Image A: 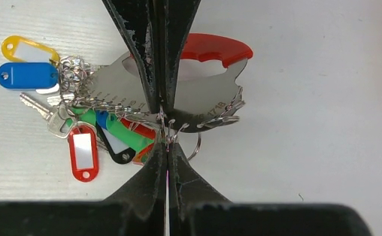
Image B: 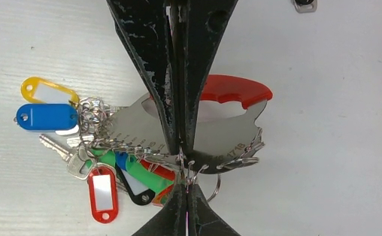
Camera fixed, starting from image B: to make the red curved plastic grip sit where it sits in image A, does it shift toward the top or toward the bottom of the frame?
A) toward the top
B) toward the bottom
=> A
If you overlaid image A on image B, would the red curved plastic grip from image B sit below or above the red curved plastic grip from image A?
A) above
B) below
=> B
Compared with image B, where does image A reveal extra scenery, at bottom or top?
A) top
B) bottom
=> B
